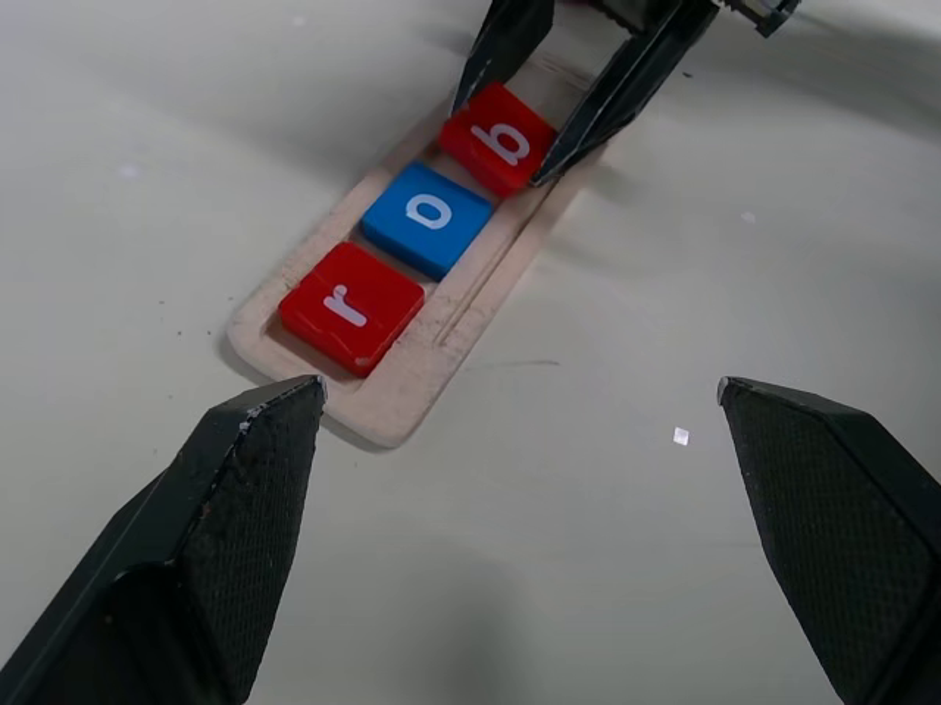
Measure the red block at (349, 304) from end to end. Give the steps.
Real span ≈ 3.1 cm
Endpoints: (307, 276), (397, 337)
Span in pixels = √((397 - 307)² + (337 - 276)²) = 109 px
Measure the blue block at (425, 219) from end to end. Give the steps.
Real span ≈ 3.1 cm
Endpoints: (384, 194), (468, 245)
Span in pixels = √((468 - 384)² + (245 - 194)²) = 98 px
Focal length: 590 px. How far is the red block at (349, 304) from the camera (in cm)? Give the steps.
Depth = focal length · real span / span in pixels = 590 · 3.1 / 109 = 16.8 cm
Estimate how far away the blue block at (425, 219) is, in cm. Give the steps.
Depth = focal length · real span / span in pixels = 590 · 3.1 / 98 = 18.7 cm
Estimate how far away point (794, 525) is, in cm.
8.0
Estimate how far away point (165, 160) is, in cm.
17.7
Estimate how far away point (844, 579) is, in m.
0.069
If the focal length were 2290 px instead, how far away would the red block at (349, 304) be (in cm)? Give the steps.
Depth = focal length · real span / span in pixels = 2290 · 3.1 / 109 = 65.1 cm
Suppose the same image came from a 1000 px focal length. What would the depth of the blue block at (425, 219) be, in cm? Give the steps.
Depth = focal length · real span / span in pixels = 1000 · 3.1 / 98 = 31.6 cm
